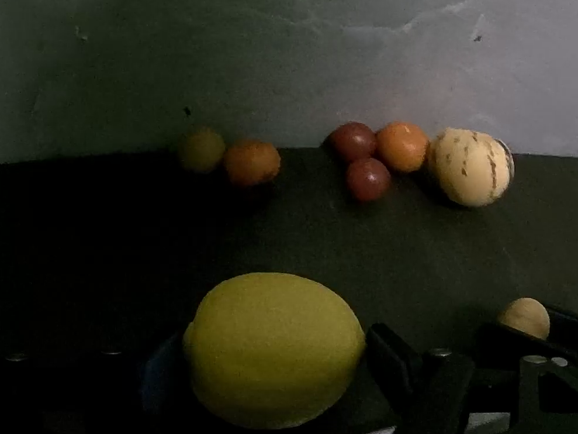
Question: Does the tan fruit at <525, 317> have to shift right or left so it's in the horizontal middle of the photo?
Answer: left

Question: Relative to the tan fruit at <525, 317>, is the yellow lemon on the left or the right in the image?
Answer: left

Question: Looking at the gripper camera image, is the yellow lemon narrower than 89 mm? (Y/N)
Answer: Y

